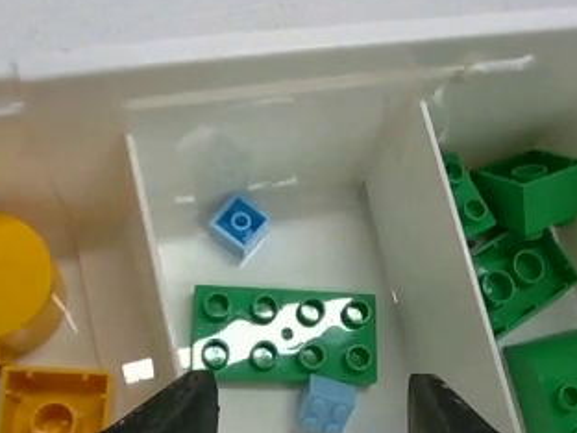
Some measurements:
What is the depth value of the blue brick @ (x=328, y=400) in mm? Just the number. 238
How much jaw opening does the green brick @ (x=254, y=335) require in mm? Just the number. 31
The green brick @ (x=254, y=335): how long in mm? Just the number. 63
